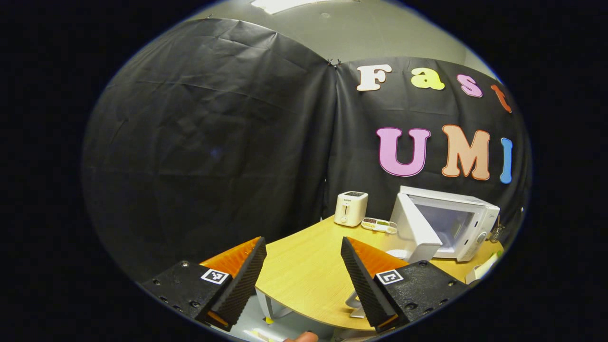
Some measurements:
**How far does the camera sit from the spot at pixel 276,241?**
423 millimetres

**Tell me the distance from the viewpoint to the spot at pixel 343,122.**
930 millimetres

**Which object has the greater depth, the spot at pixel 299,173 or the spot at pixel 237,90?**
the spot at pixel 299,173

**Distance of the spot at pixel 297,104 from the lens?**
696 millimetres

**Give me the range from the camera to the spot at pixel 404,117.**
653 millimetres

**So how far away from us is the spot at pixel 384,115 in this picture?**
740 millimetres

